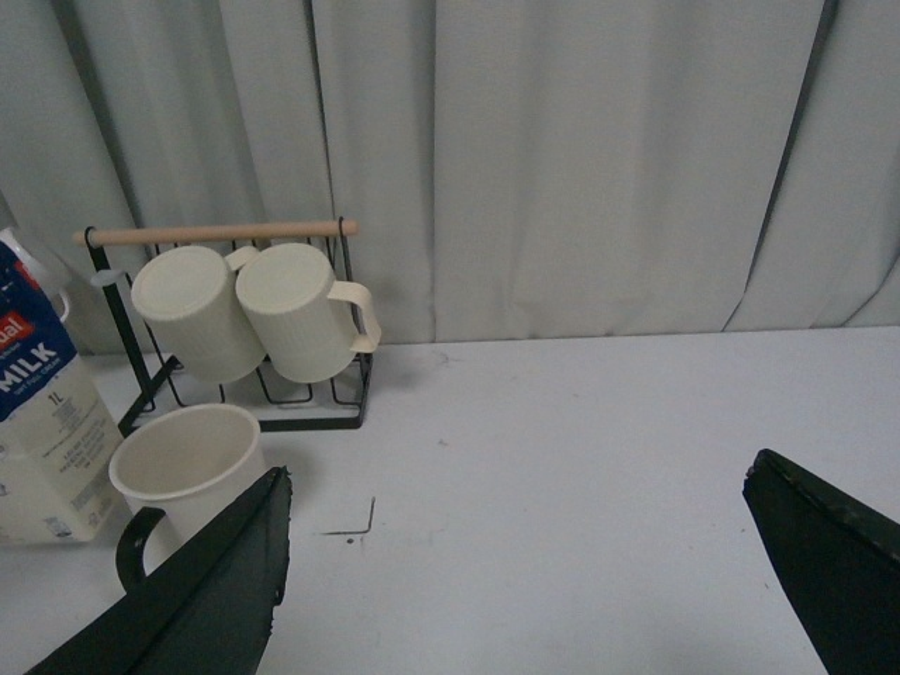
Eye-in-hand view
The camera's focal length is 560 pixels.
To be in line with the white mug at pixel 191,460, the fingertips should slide 20.1 centimetres to the left.
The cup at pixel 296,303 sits 34.8 centimetres from the gripper's fingertips.
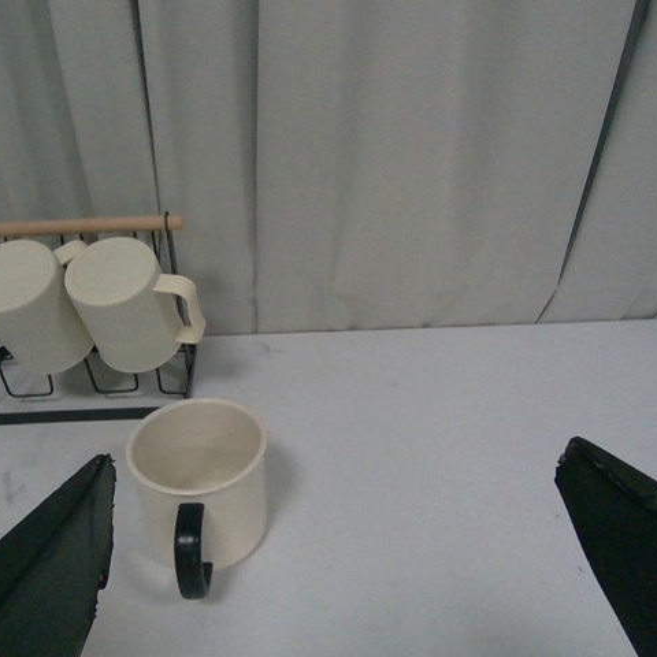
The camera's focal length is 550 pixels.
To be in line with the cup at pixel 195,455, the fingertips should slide 6.8 centimetres to the left.
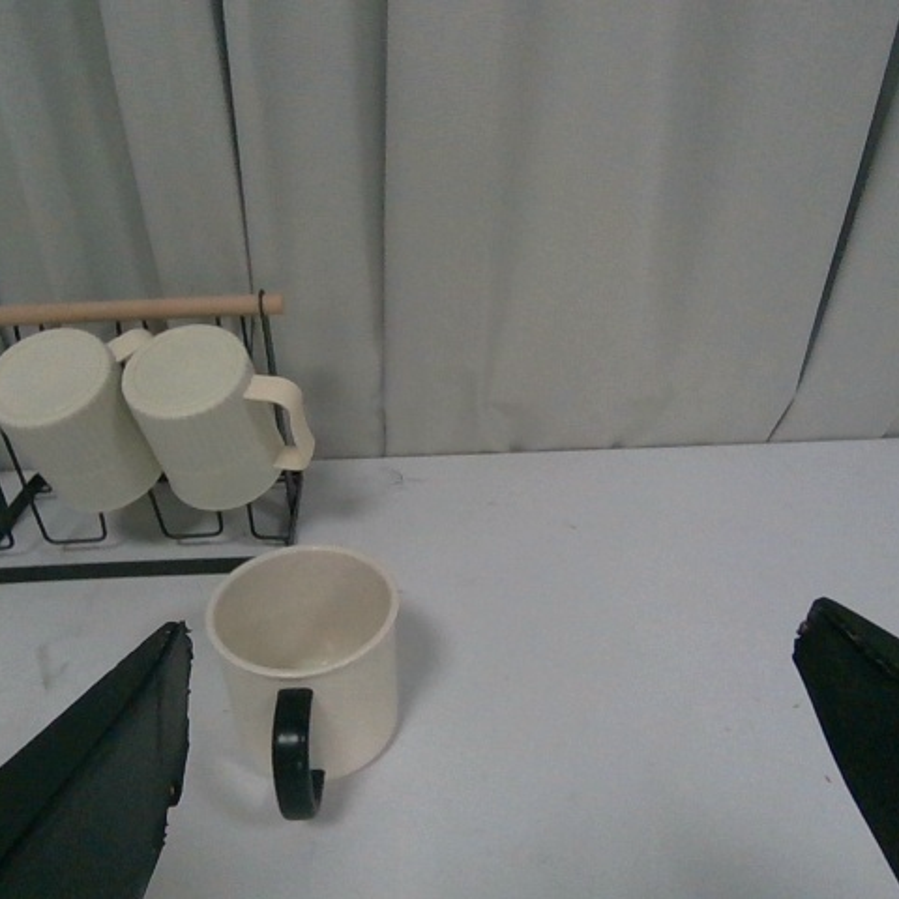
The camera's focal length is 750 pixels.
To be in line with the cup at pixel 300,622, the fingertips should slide 6.8 centimetres to the left.
